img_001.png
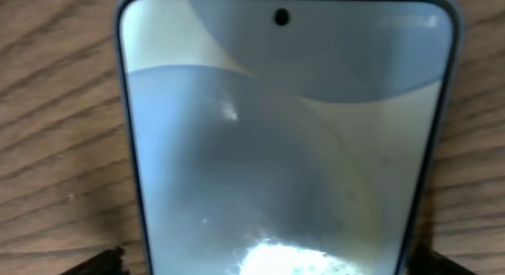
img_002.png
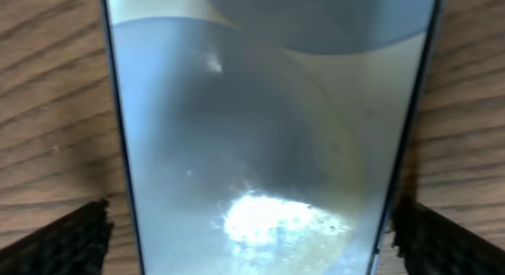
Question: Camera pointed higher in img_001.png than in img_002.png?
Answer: yes

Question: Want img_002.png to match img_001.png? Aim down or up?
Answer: up

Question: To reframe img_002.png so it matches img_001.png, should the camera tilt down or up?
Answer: up

